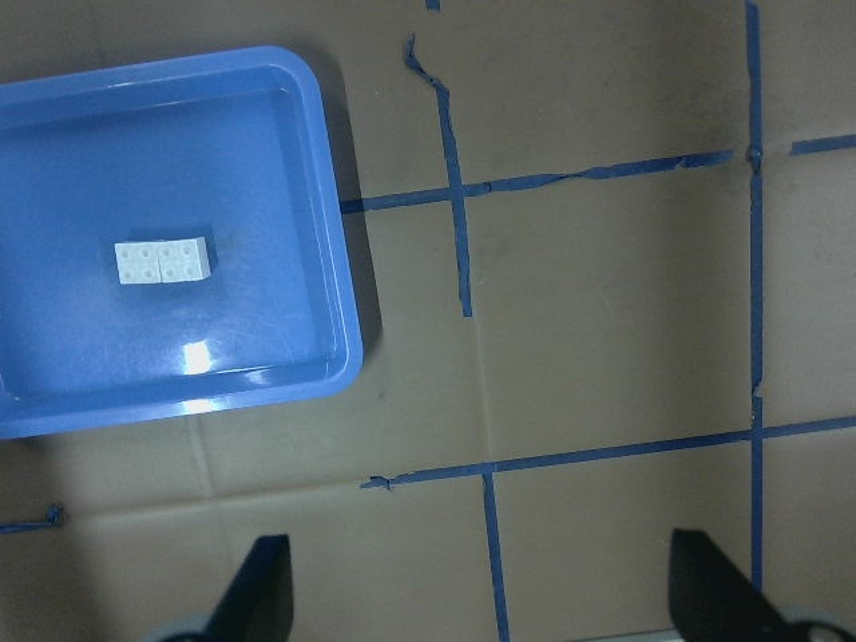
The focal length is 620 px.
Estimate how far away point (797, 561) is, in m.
0.57
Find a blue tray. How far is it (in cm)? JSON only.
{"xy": [201, 146], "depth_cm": 48.1}
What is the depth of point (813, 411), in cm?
53.9
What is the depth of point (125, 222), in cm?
49.4
